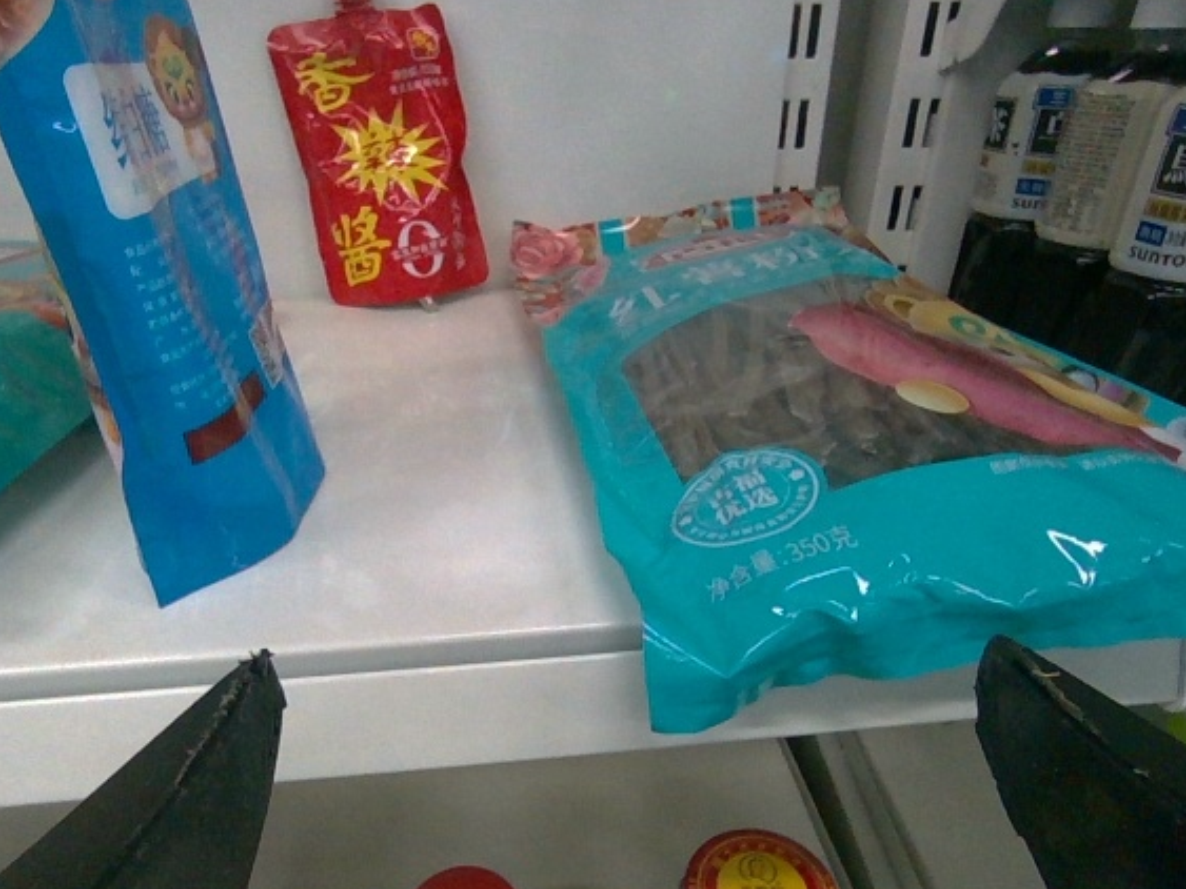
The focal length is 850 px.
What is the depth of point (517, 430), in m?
0.35
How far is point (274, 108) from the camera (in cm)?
46.4
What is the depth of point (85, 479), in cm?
32.3
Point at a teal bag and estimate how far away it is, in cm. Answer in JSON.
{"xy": [866, 462], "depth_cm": 24.0}
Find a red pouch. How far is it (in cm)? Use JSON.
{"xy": [376, 154], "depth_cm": 46.4}
